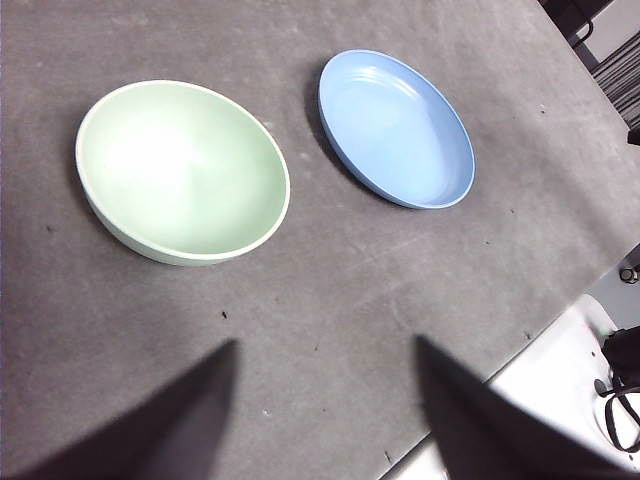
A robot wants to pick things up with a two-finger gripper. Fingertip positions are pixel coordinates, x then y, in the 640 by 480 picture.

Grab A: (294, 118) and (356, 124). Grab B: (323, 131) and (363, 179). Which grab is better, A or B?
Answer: A

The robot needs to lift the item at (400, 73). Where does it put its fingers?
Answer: [[304, 117], [350, 124]]

